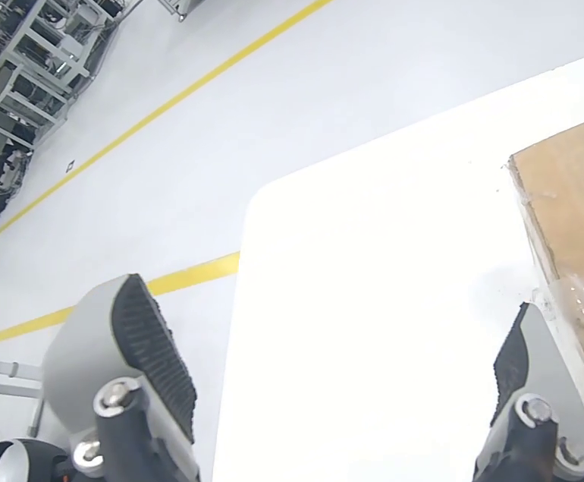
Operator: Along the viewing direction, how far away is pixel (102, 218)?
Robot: About 2.640 m.
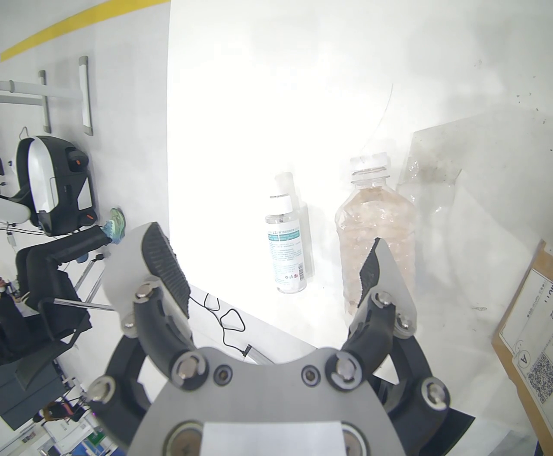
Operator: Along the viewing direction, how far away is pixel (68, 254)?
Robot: About 1.158 m.
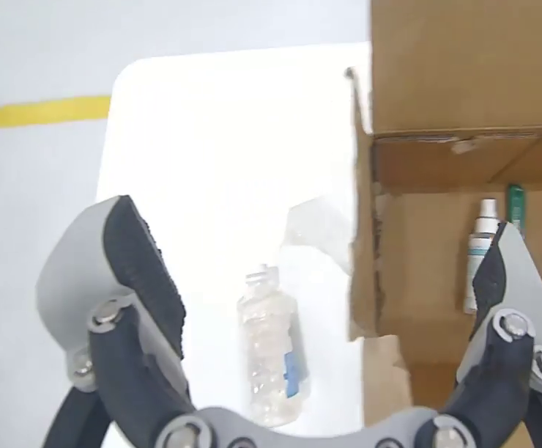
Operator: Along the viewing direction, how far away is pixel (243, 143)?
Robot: About 0.515 m.
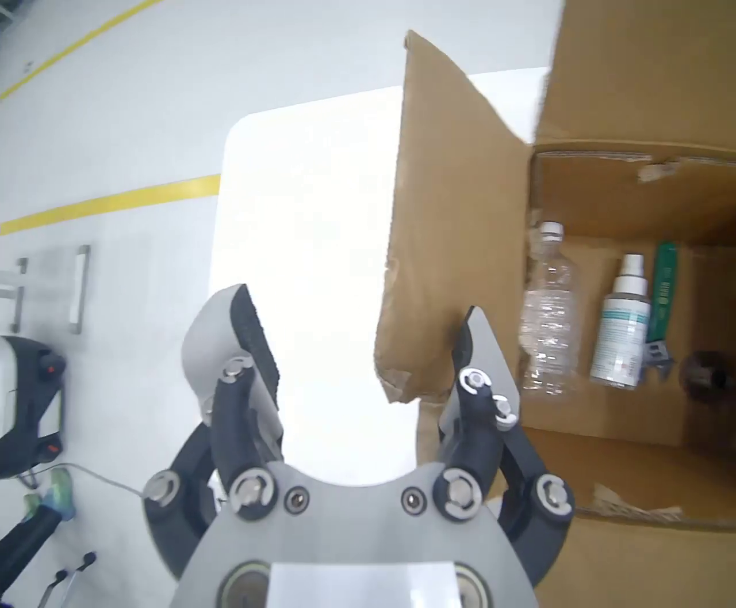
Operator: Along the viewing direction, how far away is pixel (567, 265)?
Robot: About 0.287 m.
